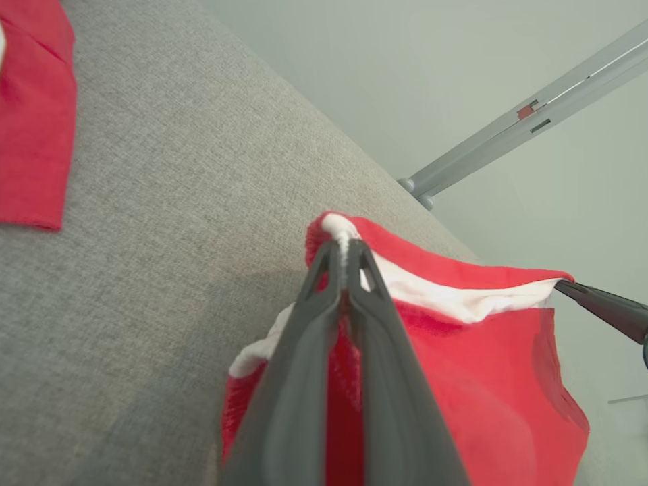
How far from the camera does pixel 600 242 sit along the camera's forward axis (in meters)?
0.713

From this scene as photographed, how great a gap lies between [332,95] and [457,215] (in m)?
0.387

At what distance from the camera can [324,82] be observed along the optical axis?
56.4cm

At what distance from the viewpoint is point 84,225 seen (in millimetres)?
119

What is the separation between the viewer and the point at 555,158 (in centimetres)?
59.7

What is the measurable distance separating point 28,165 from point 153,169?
0.155 ft

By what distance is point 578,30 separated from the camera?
0.446 m

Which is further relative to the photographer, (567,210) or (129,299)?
(567,210)

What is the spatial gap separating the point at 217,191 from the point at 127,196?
4.1cm

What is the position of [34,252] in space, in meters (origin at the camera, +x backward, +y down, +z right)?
(-0.106, 0.003, -0.093)

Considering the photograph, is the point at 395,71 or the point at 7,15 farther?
the point at 395,71

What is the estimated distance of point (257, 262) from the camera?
162 mm

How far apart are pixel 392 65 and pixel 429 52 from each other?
0.060 m

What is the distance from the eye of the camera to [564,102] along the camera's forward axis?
0.523 metres

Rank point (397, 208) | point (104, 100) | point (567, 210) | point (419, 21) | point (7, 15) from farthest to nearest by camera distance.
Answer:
point (567, 210), point (419, 21), point (397, 208), point (104, 100), point (7, 15)

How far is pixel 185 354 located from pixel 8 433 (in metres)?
0.051

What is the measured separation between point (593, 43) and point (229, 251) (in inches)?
24.27

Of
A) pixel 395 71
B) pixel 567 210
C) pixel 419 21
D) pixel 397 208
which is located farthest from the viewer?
pixel 567 210

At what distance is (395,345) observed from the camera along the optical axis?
0.070m

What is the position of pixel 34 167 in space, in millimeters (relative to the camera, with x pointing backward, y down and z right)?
(-105, -25, -94)

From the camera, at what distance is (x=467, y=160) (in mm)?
637

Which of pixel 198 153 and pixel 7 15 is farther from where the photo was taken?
pixel 198 153

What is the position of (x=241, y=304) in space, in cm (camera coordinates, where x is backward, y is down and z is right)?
(-14.7, 2.7, -3.6)
